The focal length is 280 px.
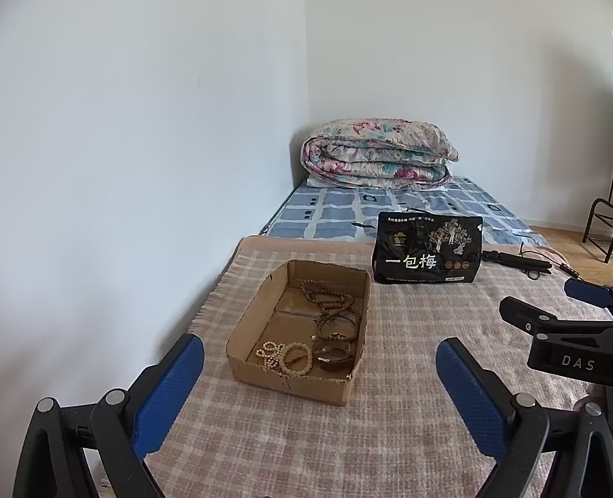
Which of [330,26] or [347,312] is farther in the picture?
[330,26]

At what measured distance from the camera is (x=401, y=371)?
1.213 feet

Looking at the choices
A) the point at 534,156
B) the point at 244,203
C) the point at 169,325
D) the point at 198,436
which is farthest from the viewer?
the point at 534,156

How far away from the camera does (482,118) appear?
141.6 cm

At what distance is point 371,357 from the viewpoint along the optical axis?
1.312 ft

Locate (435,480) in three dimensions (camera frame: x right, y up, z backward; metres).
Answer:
(0.142, -0.259, -0.215)

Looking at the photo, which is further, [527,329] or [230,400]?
[230,400]

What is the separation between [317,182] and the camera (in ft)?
4.282

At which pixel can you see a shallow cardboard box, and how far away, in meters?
(288, 382), 0.316 meters

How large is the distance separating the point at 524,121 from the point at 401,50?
0.946 metres

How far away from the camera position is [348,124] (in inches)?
47.50

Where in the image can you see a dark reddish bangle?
(334, 359)

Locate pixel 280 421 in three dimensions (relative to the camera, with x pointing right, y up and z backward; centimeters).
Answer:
(-3.4, -21.5, -30.9)

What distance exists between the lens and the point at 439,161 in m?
1.175

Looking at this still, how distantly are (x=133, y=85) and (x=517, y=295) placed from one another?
804mm

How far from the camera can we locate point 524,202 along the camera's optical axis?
5.191ft

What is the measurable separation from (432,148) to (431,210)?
0.331m

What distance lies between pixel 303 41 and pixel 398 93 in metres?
0.641

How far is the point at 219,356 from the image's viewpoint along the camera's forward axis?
40.7 centimetres
